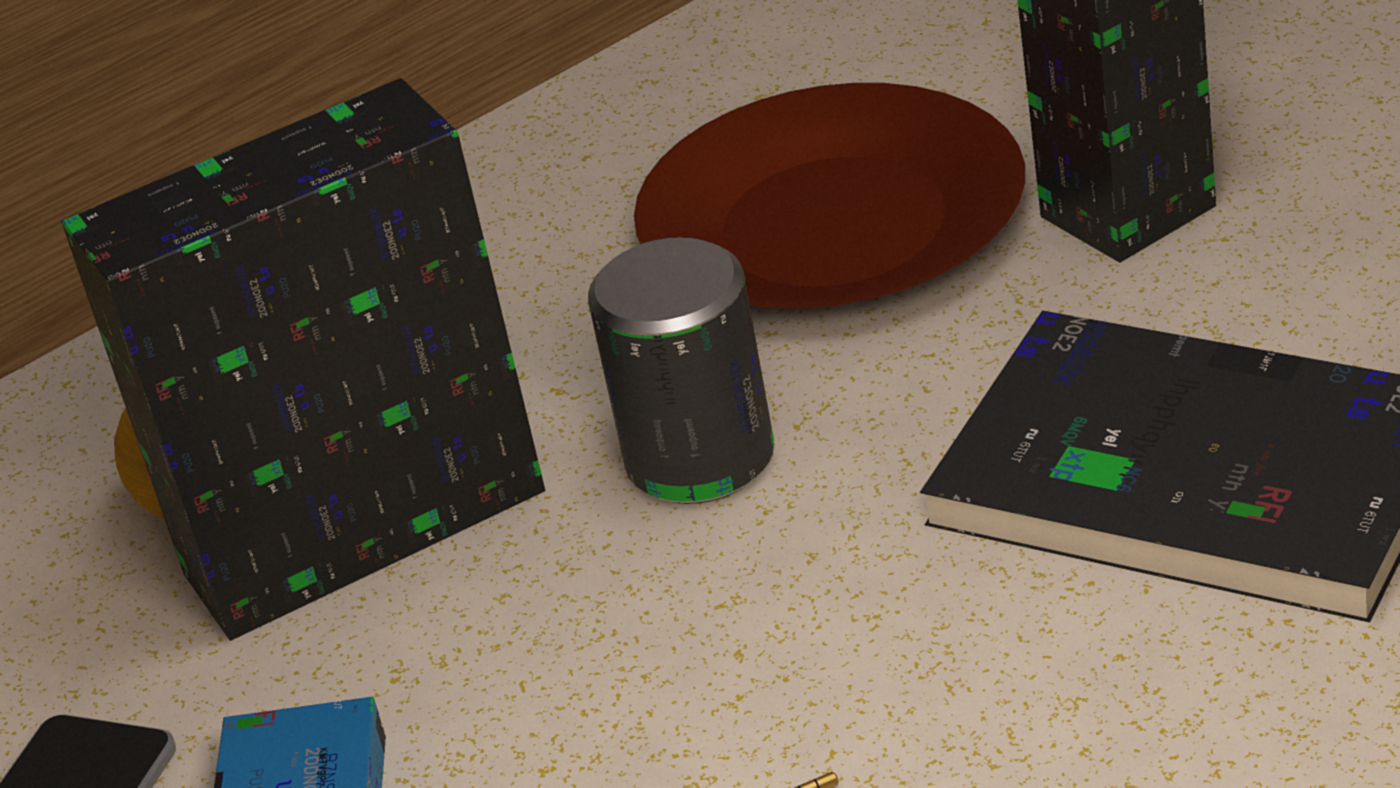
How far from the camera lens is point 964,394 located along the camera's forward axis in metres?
1.48

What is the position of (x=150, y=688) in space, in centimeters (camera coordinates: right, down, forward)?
(-25.6, 13.7, 140.2)

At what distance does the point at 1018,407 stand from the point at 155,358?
0.41 meters

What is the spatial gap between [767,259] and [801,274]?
0.98 inches

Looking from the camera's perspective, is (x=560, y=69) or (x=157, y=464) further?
(x=560, y=69)

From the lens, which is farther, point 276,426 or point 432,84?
point 432,84

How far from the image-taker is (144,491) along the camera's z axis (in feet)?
4.79

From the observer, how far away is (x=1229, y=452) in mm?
1382

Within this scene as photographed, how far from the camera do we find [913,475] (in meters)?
1.44

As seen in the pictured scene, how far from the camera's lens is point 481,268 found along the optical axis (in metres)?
1.39

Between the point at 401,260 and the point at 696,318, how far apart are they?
0.14m

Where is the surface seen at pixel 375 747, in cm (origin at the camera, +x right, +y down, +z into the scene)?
(-14.3, 15.5, 132.2)

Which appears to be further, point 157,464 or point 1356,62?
point 1356,62

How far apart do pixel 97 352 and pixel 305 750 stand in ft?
1.29

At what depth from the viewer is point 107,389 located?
1598 mm

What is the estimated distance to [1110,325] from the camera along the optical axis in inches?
57.91

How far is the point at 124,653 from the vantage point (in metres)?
1.43

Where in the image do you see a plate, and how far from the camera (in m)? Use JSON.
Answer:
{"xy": [838, 190], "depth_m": 1.631}

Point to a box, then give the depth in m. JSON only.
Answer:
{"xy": [311, 353], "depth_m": 1.362}
